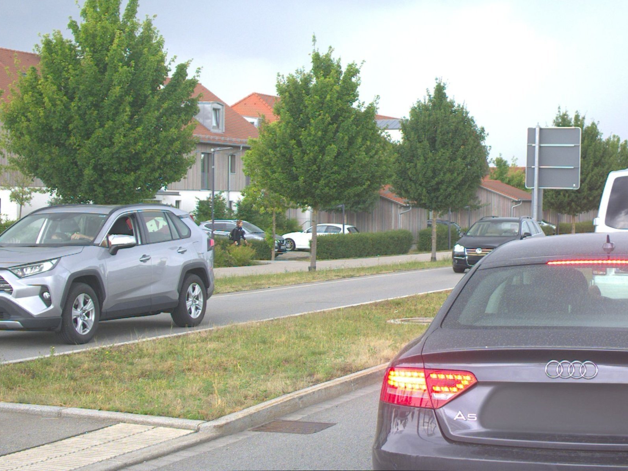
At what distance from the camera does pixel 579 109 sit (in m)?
74.2

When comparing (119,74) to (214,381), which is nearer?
(214,381)

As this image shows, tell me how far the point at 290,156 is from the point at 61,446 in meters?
32.2

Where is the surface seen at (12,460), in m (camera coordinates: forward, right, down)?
(8.19, -1.83, 1.36)

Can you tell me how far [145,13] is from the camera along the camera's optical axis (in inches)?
1202

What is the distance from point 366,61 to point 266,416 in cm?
3288

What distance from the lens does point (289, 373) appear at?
12.0 metres

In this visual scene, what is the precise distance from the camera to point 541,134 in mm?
62290

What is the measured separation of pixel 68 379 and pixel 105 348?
3.39 meters

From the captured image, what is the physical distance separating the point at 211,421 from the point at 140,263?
23.5 feet

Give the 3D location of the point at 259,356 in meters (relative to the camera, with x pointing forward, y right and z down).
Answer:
(13.30, -0.54, 1.18)

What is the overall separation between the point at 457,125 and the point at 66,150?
24982mm

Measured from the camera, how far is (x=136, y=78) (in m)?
29.2

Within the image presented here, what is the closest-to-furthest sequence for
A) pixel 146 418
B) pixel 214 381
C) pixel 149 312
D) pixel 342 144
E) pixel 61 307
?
1. pixel 146 418
2. pixel 214 381
3. pixel 61 307
4. pixel 149 312
5. pixel 342 144

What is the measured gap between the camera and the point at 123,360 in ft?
42.6

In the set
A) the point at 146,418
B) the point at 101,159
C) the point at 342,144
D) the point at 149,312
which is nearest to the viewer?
the point at 146,418

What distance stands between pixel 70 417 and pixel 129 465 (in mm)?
1617

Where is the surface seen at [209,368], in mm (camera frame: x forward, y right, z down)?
(12347, -957, 1213)

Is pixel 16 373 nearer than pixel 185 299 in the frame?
Yes

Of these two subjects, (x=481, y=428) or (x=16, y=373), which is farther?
(x=16, y=373)

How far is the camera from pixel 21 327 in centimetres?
1501

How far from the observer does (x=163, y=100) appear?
2947 cm

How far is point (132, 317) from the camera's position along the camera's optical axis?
16.6m
